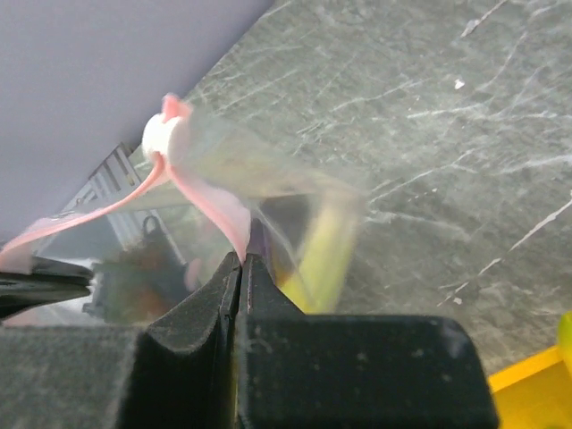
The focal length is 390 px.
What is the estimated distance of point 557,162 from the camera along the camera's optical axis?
0.426 metres

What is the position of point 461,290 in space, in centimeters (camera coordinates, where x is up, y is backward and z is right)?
(-8.2, -43.4, 19.0)

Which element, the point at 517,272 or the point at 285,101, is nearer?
the point at 517,272

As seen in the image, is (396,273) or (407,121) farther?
(407,121)

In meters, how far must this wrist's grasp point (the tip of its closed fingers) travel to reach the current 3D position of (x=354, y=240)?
0.357

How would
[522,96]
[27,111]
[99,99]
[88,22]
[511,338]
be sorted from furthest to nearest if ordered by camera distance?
1. [99,99]
2. [27,111]
3. [88,22]
4. [522,96]
5. [511,338]

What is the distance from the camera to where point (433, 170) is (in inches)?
18.61

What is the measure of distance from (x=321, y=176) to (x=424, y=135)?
0.446 feet

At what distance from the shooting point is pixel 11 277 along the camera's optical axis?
15.1cm

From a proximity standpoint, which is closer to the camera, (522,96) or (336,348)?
(336,348)

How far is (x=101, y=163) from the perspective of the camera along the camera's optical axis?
27.47 inches

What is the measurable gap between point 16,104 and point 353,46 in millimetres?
487

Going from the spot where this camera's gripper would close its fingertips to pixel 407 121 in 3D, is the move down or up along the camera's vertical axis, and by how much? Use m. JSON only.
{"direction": "up", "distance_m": 0.134}

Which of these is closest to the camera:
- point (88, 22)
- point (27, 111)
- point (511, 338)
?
point (511, 338)

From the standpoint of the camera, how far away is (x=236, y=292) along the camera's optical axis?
0.333 feet

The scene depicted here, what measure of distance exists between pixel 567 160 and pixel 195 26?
1.743 feet

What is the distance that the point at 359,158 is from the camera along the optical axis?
51.1 cm

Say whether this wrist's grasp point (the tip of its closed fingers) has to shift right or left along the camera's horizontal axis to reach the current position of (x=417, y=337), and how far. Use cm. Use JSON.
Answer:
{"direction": "right", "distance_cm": 2.7}

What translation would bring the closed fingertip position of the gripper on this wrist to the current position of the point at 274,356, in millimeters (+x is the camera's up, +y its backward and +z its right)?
(6, 117, 15)

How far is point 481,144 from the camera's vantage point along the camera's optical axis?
0.459m

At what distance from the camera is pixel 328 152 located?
0.531 meters

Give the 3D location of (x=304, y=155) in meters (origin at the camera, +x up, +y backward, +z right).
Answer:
(0.083, -0.544, 0.024)

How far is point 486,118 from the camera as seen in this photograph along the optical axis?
0.463 meters

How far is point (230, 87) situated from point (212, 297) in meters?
0.581

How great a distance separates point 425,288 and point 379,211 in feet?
0.343

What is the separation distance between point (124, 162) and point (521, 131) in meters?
0.601

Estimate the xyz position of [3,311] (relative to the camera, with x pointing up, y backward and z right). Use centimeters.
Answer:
(-4.5, -17.0, -13.1)
